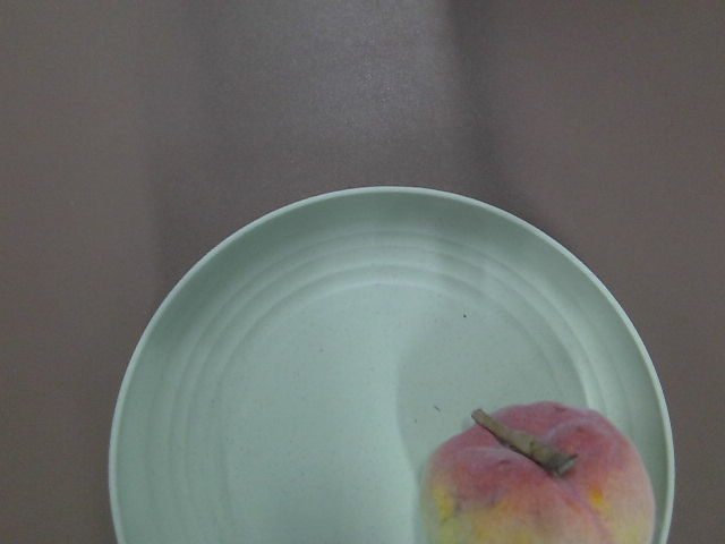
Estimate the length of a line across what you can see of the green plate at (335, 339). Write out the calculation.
Actual span: about 21.1 cm
Edge pixels: (129, 365), (651, 365)
Span in pixels = 651 - 129 = 522 px
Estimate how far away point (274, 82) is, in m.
0.246
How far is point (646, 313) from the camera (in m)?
0.239
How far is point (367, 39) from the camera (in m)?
0.247
